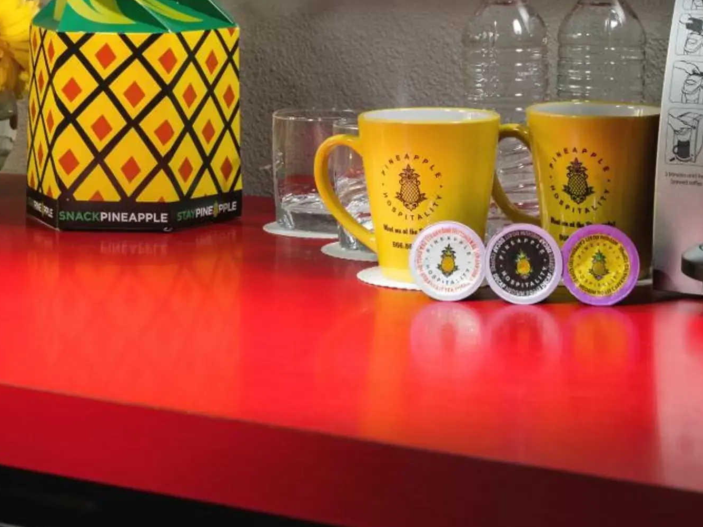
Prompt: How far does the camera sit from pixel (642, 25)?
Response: 1.62 m

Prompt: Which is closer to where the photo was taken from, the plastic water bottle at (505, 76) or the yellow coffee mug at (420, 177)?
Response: the yellow coffee mug

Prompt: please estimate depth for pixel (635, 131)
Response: 1.41 m

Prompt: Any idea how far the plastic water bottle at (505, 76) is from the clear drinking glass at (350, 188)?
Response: 0.16 m

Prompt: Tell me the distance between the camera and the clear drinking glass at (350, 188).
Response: 1.56 m

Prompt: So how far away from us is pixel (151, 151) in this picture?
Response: 1.58 m

